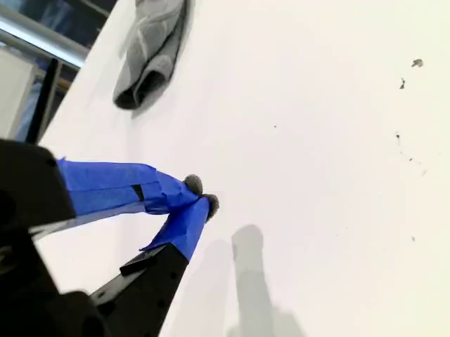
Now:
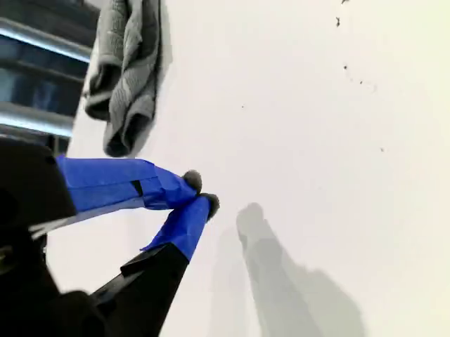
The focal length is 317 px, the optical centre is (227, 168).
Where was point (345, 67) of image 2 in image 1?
[397, 136]
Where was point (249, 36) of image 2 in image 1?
[300, 53]
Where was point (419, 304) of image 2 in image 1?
out of view
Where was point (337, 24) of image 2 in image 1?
[401, 87]
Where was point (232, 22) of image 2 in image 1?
[285, 30]
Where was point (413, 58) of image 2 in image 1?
out of view
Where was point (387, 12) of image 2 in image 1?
out of view
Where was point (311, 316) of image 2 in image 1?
out of view
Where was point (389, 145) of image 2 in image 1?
[418, 236]
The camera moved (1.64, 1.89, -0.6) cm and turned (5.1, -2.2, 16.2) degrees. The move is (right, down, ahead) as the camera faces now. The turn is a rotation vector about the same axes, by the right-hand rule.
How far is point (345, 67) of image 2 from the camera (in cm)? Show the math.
In image 1: (397, 136)
Lens distortion: small
With the camera's turn undone = (397, 136) rotated by (-5.1, 2.2, -16.2) degrees = (399, 115)
Parallax in x = 399 - 345 = 54 px
Pixels from centre = 399 - 227 = 172 px
Depth = (focal length · move right - pixels from centre · move ahead) / parallax = (317 · 1.64 - 172 · (-0.6)) / 54 = (519.88 - (-103.2)) / 54 = 623.08 / 54 = 11.5 cm
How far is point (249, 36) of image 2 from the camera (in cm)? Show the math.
In image 1: (300, 53)
Lens distortion: small
With the camera's turn undone = (300, 53) rotated by (-5.1, 2.2, -16.2) degrees = (280, 66)
Parallax in x = 280 - 249 = 31 px
Pixels from centre = 280 - 227 = 53 px
Depth = (focal length · move right - pixels from centre · move ahead) / parallax = (317 · 1.64 - 53 · (-0.6)) / 31 = (519.88 - (-31.8)) / 31 = 551.68 / 31 = 17.8 cm
